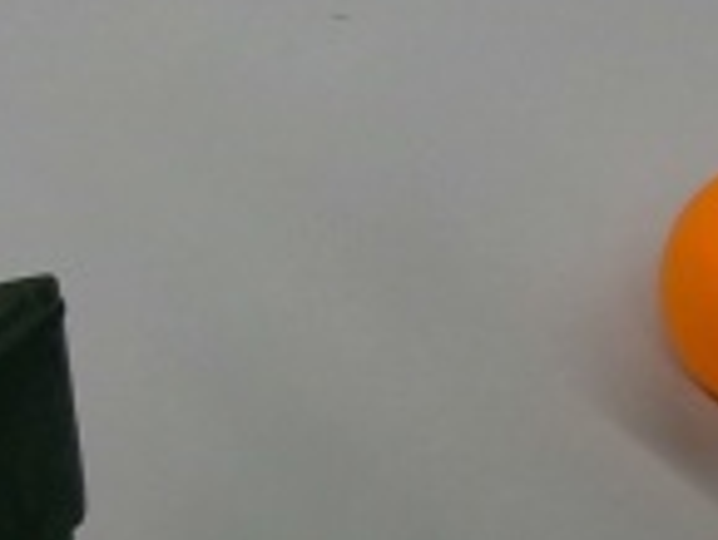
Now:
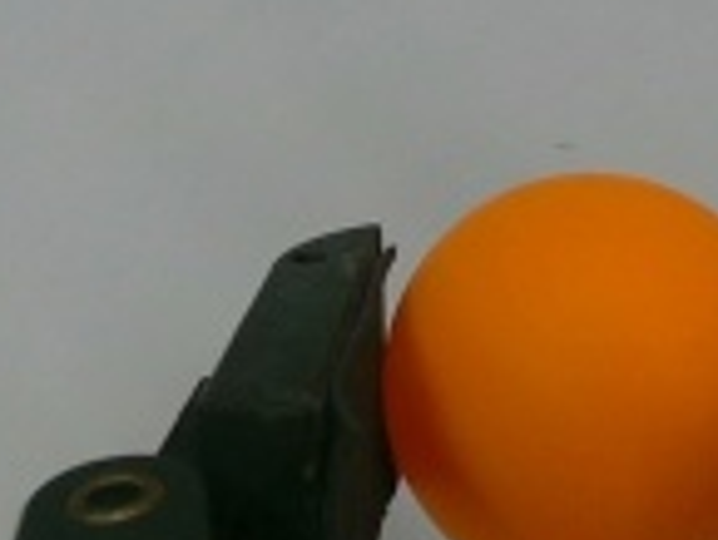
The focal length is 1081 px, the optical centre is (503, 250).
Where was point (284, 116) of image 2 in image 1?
[86, 18]
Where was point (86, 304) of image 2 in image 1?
out of view
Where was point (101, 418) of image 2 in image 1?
out of view
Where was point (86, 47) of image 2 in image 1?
out of view
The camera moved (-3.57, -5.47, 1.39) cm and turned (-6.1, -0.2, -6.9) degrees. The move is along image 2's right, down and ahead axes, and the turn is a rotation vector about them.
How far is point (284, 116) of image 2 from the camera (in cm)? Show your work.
In image 1: (86, 18)
Lens distortion: small
With the camera's turn undone = (86, 18) rotated by (6.1, 0.2, 6.9) degrees = (116, -155)
Shift in y = -155 − 116 = -271 px
Pixels from centre = -155 − 250 = -405 px
Depth = (focal length × move down − pixels from centre × move ahead) / shift = (1081 × (-5.47) − (-405) × 1.39) / (-271) = (-5913.07 − (-562.95)) / (-271) = -5350.12 / (-271) = 19.7 cm
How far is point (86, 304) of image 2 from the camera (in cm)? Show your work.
In image 1: out of view, so can't triangulate
Depth ≈ 17.5 cm
